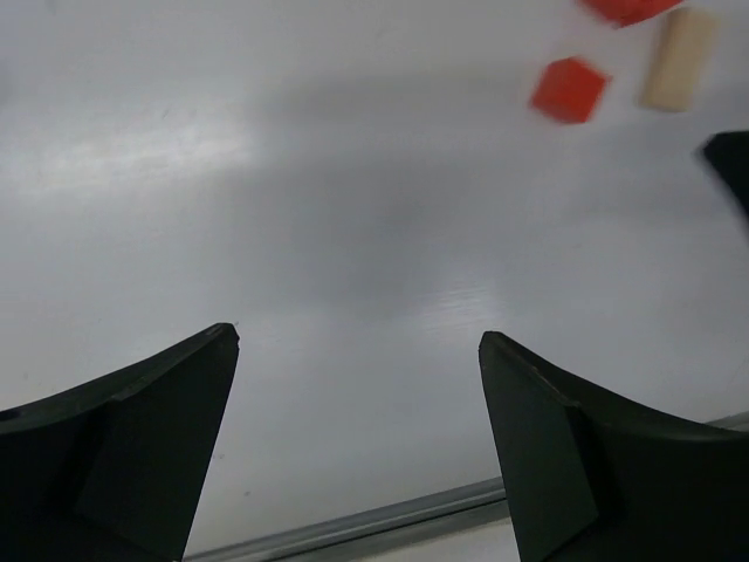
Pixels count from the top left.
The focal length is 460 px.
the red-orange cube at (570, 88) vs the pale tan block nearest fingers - the red-orange cube
